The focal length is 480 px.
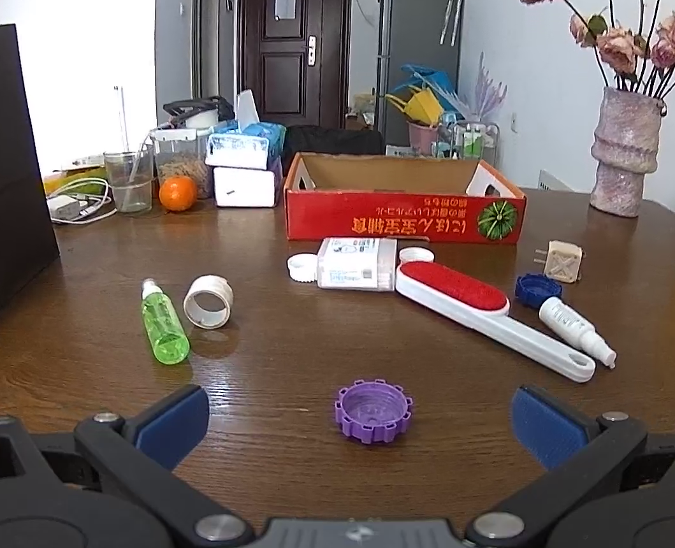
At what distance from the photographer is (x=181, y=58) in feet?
10.22

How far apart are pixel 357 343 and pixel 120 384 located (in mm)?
214

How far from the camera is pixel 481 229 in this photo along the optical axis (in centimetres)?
63.3

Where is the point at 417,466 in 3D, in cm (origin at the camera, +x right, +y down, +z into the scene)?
(5.3, 12.9, 30.0)

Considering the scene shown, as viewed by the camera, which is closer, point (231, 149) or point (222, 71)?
point (231, 149)

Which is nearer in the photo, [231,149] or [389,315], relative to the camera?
[389,315]

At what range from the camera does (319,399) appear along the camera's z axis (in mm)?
362

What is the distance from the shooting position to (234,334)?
441 mm

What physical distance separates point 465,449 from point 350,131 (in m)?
1.88

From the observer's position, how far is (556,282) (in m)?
0.50

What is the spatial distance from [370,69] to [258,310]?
471.4 cm

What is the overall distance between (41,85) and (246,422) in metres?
3.31

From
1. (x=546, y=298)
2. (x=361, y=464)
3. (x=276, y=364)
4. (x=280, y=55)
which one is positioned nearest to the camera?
(x=361, y=464)

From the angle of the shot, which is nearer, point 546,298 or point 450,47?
point 546,298

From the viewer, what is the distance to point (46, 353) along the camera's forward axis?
39.4 centimetres

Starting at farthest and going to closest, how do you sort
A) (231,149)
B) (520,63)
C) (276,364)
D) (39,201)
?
1. (520,63)
2. (231,149)
3. (39,201)
4. (276,364)

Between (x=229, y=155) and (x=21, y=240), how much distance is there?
13.82 inches

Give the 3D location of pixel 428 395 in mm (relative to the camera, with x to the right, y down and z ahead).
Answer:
(72, 97, 367)

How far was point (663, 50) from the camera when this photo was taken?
1.898 ft

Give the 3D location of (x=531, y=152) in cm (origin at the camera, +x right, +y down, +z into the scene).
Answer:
(82.5, -52.0, 187.0)

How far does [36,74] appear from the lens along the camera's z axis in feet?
8.46

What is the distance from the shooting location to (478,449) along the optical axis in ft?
1.02

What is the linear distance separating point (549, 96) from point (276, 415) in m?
1.79
